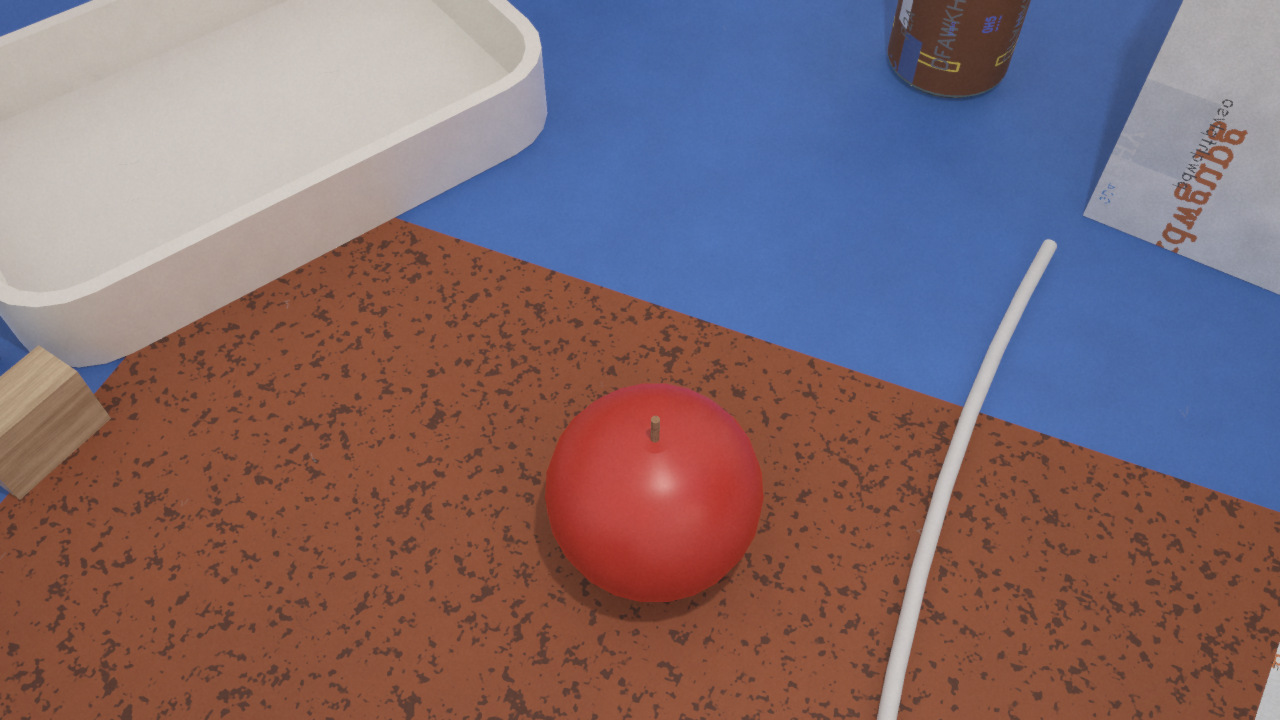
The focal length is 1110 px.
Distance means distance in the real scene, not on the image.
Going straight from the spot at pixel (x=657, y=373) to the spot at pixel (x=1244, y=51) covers 22.1 cm.
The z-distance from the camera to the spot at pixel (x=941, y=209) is 44.9 cm.
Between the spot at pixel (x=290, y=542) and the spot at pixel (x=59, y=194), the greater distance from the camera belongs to the spot at pixel (x=59, y=194).
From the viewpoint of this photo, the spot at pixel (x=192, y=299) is 40.7 cm away.
